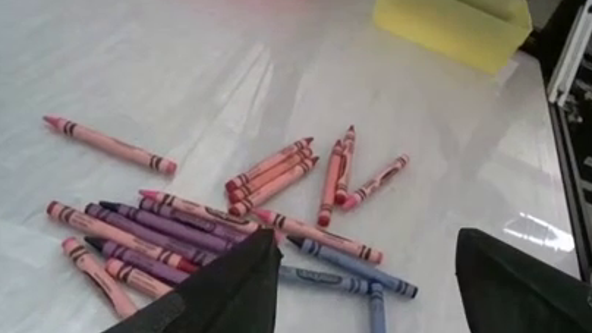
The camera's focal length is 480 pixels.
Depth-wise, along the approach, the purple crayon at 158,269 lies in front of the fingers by 12.9 cm.
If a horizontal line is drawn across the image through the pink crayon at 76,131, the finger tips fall below it.
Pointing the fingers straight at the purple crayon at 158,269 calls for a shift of 10.1 cm left and 8.4 cm down.
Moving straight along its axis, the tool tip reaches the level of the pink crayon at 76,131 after 20.7 cm.
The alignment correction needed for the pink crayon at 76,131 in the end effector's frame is 17.4 cm left and 2.6 cm down.
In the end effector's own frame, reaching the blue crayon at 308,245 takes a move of 2.0 cm left, 9.4 cm down and 17.6 cm forward.
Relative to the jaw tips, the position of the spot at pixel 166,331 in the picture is lower.
